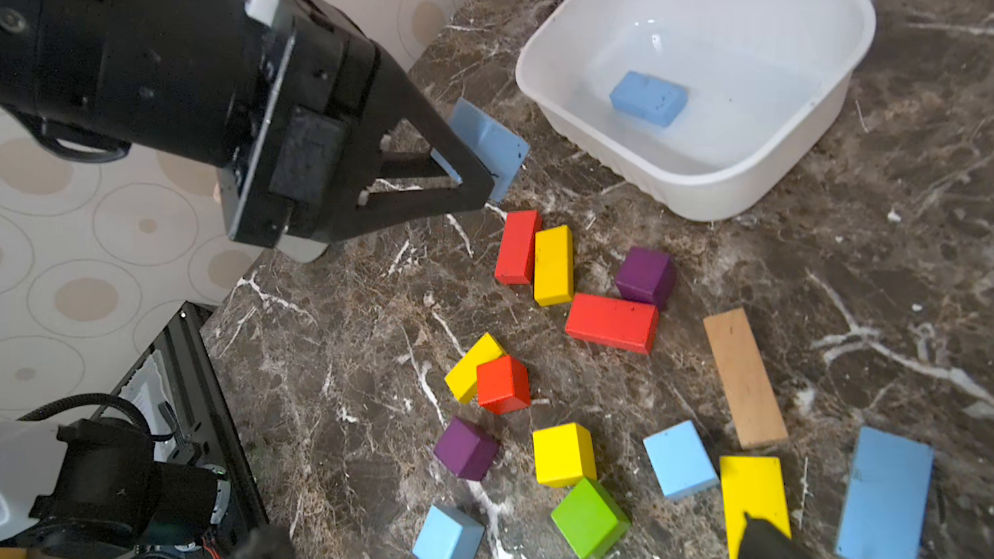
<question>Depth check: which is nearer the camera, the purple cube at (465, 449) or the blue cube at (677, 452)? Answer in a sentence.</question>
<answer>Comparing how far the purple cube at (465, 449) and the blue cube at (677, 452) are from the camera, the nearer is the blue cube.</answer>
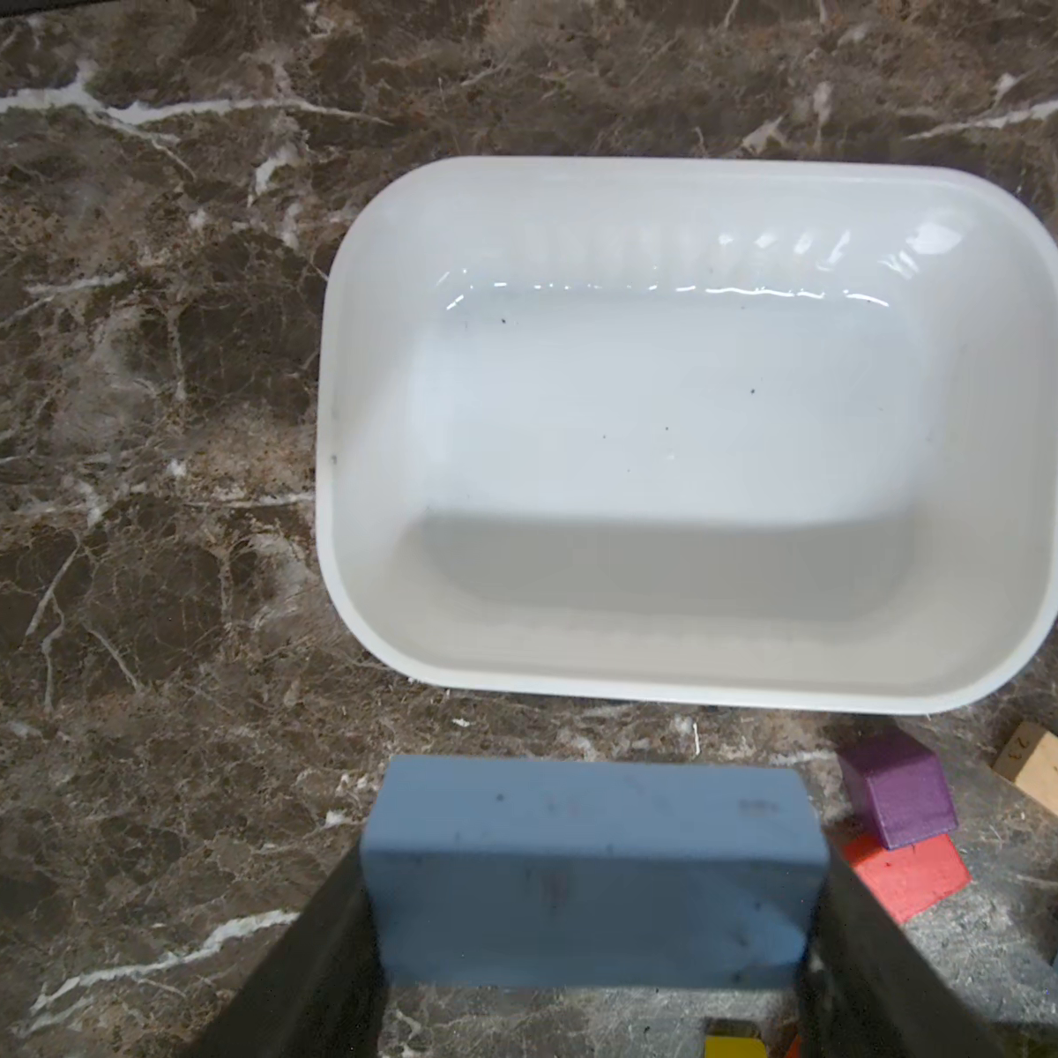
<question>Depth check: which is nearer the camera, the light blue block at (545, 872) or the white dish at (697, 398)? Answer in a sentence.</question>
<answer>Comparing how far the light blue block at (545, 872) and the white dish at (697, 398) are from the camera, the nearer is the light blue block.</answer>
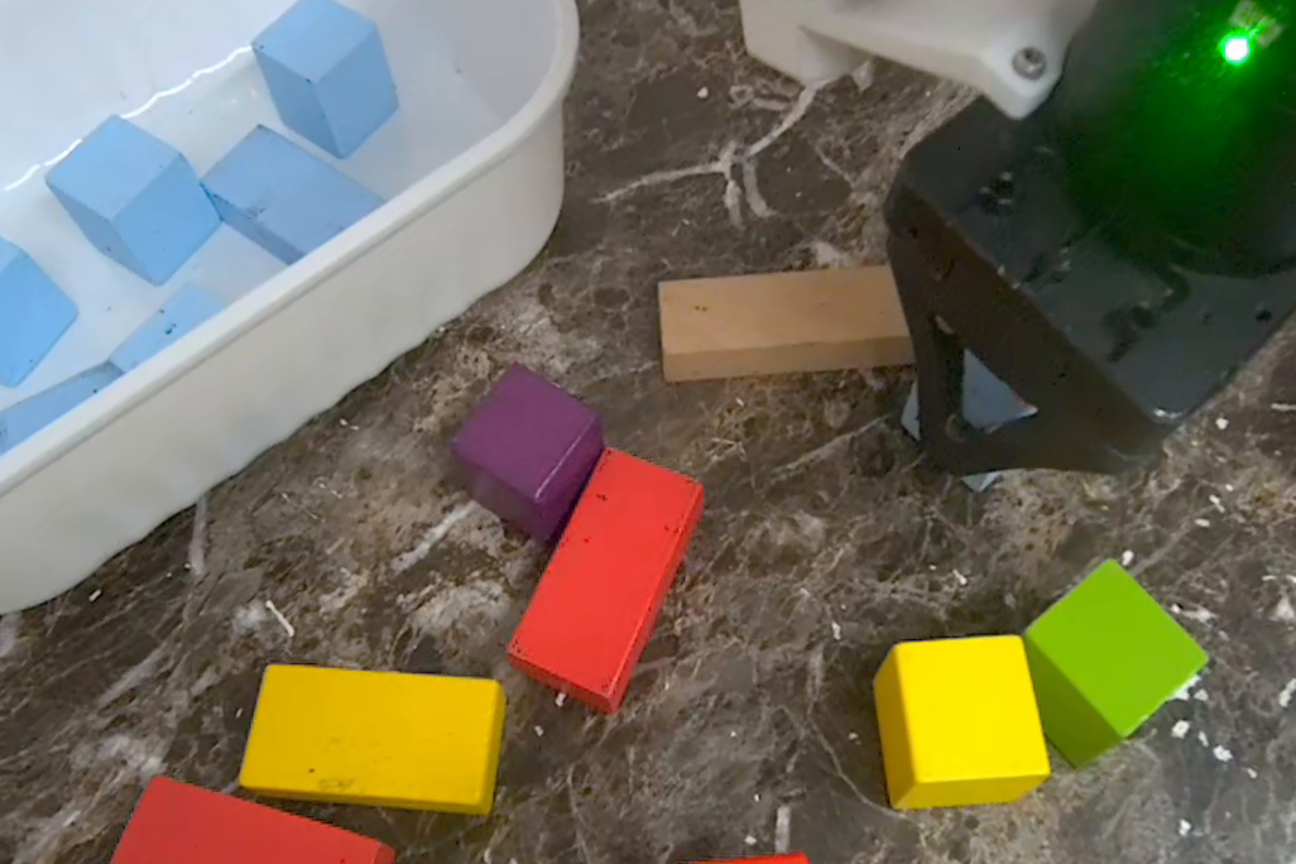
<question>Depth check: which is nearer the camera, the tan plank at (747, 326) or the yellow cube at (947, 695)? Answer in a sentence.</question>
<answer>Comparing how far the tan plank at (747, 326) and the yellow cube at (947, 695) are from the camera, the nearer is the yellow cube.</answer>
